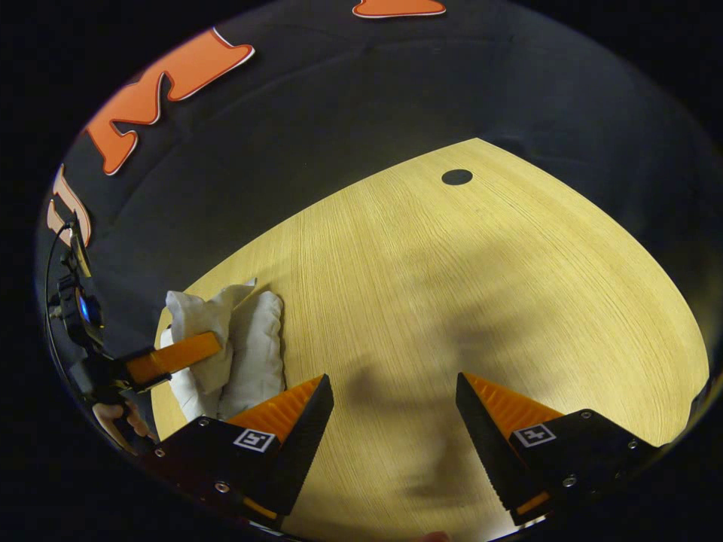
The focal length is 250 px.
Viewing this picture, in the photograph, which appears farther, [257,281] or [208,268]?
[208,268]

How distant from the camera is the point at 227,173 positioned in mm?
378

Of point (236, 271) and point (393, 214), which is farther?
point (236, 271)

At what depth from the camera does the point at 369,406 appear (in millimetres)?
207

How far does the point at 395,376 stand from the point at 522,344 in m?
0.128

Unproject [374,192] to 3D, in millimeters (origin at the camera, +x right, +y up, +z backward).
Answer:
(22, 170, -436)

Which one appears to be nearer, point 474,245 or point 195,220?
point 474,245

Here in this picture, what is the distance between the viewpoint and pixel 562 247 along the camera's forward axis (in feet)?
0.663

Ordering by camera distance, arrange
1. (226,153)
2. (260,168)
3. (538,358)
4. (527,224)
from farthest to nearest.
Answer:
(260,168)
(226,153)
(527,224)
(538,358)

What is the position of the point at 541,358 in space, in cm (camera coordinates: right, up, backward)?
(15.6, -8.8, -15.6)

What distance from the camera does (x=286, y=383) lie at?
0.271 m

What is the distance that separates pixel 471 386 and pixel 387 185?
411mm

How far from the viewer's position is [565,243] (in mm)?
201

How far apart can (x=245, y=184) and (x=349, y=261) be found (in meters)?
0.292

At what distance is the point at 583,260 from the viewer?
0.590ft

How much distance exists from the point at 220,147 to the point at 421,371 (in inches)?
19.14

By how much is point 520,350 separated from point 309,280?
0.304 m

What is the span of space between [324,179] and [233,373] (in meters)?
0.431

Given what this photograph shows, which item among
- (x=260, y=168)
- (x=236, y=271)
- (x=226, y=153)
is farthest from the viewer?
(x=236, y=271)

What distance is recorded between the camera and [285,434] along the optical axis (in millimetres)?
80

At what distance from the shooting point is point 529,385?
0.148 m

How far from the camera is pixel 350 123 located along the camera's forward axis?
35.5cm

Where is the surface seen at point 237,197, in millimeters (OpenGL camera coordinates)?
(-264, 174, -439)
